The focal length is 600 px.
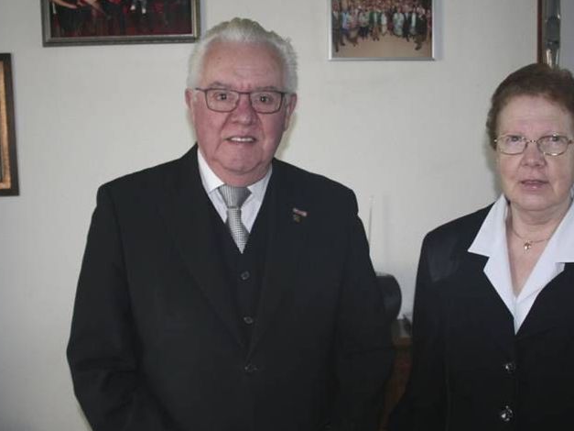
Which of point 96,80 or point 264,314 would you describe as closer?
point 264,314

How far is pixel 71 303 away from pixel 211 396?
55.1 inches

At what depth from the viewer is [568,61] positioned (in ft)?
8.16

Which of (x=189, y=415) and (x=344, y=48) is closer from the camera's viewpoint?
(x=189, y=415)

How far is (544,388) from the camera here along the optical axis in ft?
4.15

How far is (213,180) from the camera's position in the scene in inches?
53.6

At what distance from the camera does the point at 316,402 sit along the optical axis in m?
1.36

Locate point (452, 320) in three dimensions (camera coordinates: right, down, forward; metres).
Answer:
(0.38, 0.24, 1.36)

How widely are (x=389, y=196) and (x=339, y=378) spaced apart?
47.6 inches

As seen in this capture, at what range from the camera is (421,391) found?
4.59 ft

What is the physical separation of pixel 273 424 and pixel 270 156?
59cm

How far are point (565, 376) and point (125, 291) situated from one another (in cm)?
95

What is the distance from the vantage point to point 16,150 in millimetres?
2414

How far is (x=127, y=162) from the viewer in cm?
244

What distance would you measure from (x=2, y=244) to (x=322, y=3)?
62.5 inches

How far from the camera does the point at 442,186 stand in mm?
2498

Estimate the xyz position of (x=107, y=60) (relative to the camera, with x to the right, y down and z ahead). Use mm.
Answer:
(-701, -604, 2396)

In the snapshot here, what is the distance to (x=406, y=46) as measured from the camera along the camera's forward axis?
2.42m

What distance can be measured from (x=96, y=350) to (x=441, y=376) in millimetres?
772

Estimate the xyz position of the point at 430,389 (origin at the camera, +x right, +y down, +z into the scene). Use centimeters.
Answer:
(33, 40, 139)

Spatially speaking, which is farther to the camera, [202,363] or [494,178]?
[494,178]
